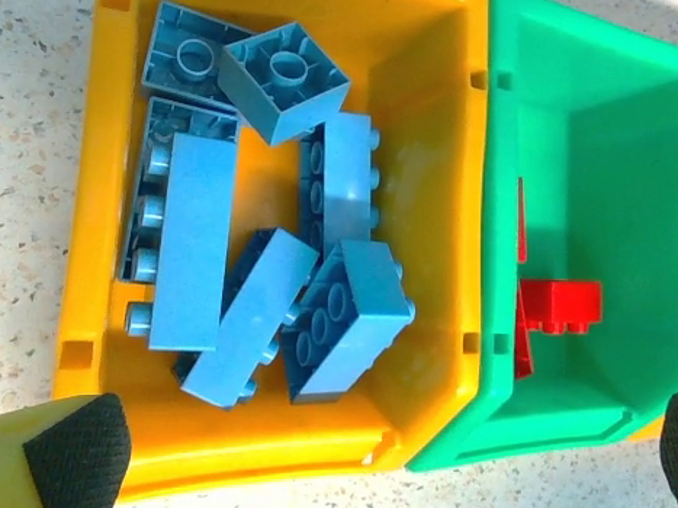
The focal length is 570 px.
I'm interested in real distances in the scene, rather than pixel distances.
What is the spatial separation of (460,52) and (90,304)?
13.6 cm

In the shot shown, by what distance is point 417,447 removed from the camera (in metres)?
0.21

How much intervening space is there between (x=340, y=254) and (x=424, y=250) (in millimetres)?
29

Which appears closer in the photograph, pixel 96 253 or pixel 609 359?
pixel 96 253

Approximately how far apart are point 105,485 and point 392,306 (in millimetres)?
106

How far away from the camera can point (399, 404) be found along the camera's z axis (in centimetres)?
20.8

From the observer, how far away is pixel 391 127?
0.23 m

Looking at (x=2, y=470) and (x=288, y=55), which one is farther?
(x=288, y=55)

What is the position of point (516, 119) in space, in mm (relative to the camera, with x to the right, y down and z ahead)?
(61, -46, 188)

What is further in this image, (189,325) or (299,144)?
(299,144)

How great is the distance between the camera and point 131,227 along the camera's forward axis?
18.7 cm

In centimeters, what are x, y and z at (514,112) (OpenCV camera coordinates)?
(6.0, -4.9, 18.7)

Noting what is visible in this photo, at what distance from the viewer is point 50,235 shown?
20.9cm

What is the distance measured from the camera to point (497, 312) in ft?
0.60

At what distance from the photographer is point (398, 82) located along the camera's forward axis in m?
0.22

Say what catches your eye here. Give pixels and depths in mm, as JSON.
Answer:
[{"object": "green bin", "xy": [622, 163], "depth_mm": 262}]

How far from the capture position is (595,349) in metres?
0.27

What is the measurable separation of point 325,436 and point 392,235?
0.250 ft
